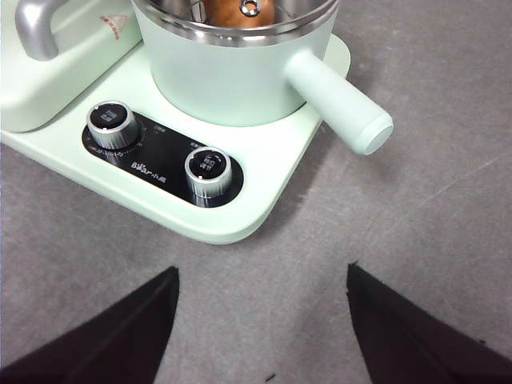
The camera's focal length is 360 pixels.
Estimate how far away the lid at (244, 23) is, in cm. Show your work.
Physical size ≈ 11.3 cm
Endpoints: (156, 23), (322, 23)
Apparent size = 322 − 156 = 166 px
Depth = focal length × physical size ÷ apparent size = 360 × 11.3 ÷ 166 = 24.5 cm
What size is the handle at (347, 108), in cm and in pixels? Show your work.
Physical size ≈ 8.7 cm
Endpoints: (294, 56), (382, 143)
Apparent size = √((382 − 294)² + (143 − 56)²) = 124 px
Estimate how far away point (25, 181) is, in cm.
32.4
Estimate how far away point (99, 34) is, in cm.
30.1
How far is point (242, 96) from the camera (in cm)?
27.3
